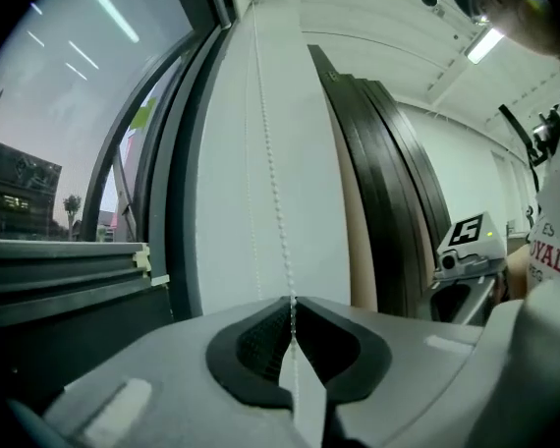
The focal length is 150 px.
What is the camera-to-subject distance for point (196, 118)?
0.229 m

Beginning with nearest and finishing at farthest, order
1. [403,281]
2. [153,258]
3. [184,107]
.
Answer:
[153,258] → [184,107] → [403,281]

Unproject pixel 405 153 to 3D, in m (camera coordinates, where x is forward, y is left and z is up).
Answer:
(0.371, -0.412, 0.238)

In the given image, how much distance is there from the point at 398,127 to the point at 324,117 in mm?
404

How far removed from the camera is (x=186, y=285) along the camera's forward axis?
0.198 metres

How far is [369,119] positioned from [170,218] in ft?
2.027

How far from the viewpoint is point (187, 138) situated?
221 mm

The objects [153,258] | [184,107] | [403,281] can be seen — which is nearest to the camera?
[153,258]

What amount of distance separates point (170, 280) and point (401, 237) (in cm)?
54.1

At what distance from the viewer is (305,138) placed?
0.227m

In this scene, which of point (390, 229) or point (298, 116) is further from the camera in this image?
point (390, 229)

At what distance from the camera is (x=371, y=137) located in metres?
0.382

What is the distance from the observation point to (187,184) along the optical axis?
0.218 m

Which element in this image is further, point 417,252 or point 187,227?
point 417,252

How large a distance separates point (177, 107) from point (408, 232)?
62.1cm

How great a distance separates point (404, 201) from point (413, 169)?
0.426 ft

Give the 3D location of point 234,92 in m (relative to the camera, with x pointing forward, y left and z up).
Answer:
(0.256, 0.103, 0.285)

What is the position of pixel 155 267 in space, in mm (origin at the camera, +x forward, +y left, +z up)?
(170, 174, -60)

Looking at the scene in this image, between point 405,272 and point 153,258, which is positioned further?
point 405,272

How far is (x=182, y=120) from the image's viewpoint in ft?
0.722

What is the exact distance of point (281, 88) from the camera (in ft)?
0.804

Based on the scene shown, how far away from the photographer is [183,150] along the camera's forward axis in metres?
0.218

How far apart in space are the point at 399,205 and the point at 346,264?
31.2 cm
